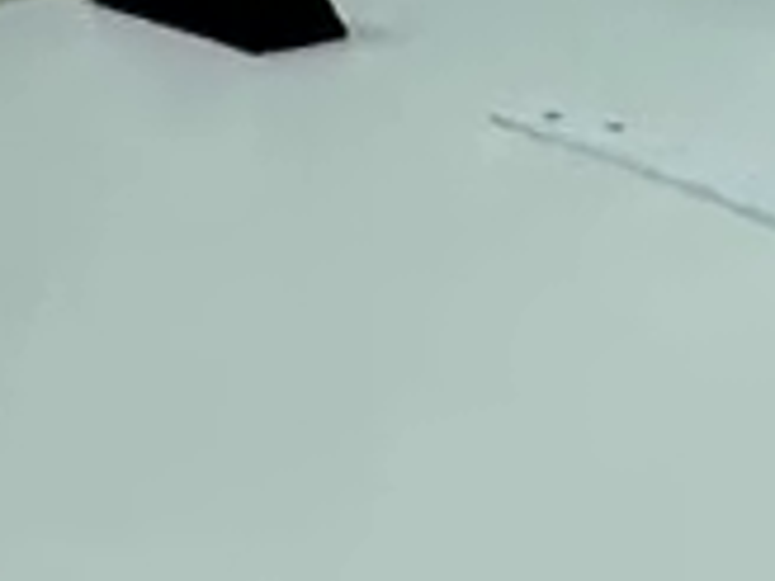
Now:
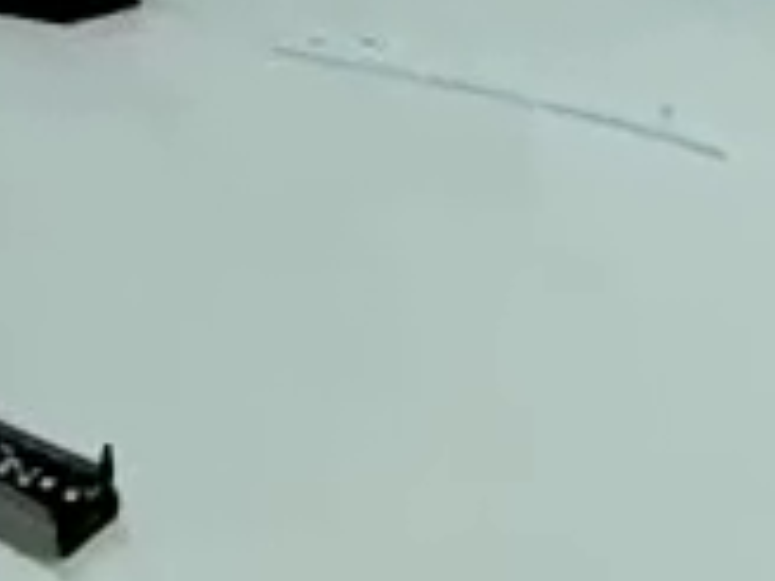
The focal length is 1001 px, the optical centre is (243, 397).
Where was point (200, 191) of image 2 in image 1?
[389, 334]
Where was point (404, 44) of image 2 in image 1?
[647, 132]
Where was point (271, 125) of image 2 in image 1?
[486, 238]
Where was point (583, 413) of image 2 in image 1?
out of view
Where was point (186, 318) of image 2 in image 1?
[349, 552]
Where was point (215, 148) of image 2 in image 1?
[413, 268]
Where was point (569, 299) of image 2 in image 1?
out of view
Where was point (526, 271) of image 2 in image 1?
out of view
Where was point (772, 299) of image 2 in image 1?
out of view
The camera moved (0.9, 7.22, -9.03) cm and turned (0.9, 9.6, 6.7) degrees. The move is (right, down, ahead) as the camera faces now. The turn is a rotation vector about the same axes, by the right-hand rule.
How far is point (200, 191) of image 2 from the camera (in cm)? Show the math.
Same point in image 1: (389, 334)
Lens distortion: small
With the camera's turn undone = (389, 334) rotated by (-0.9, -9.6, -6.7) degrees = (213, 344)
Shift in y = 344 - 191 = 153 px
Pixels from centre = 344 - 397 = -53 px
Depth = (focal length * move down - pixels from centre * move ahead) / shift = (1001 * 7.22 - (-53) * (-9.03)) / 153 = (7227.22 - 478.59) / 153 = 6748.63 / 153 = 44.1 cm
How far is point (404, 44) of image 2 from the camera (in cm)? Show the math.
Same point in image 1: (647, 132)
Lens distortion: too large to triangulate
Depth: about 58.8 cm
